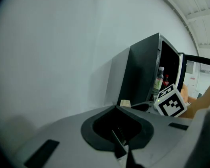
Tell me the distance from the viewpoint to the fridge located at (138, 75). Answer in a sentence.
That's 38.3cm.
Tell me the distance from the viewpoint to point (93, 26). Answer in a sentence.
That's 37.0cm.
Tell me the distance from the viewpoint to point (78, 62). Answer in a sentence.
That's 43.7cm.
